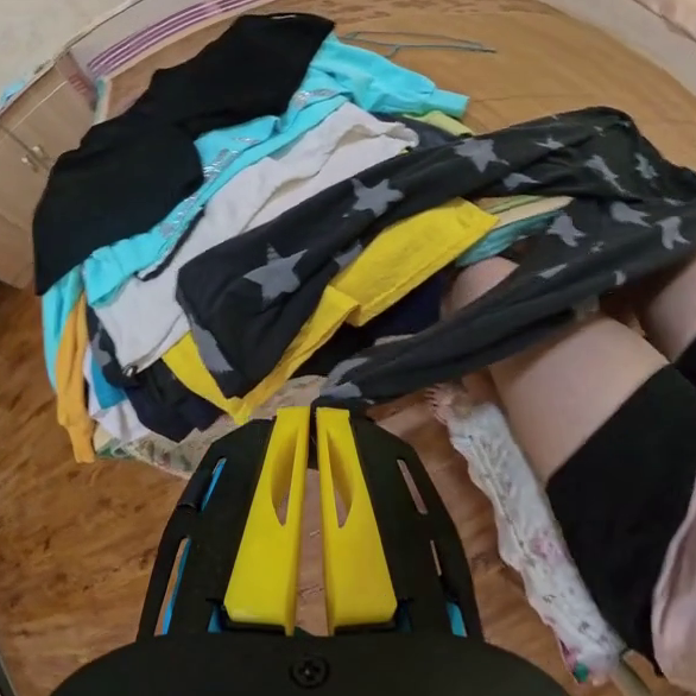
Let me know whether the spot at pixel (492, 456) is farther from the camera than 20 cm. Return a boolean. True
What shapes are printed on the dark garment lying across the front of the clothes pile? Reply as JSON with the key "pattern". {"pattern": "stars"}
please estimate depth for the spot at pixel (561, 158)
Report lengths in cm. Its depth is about 42.0 cm.
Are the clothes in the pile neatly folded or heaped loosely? The clothes are heaped loosely on top of each other.
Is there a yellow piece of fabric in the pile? Yes, there is.
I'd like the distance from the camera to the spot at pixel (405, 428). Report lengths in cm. Roughly 86.0 cm from the viewpoint.
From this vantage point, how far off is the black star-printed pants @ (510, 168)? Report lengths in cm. Close to 40.3 cm.
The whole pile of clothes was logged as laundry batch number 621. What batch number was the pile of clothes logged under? Batch number 621
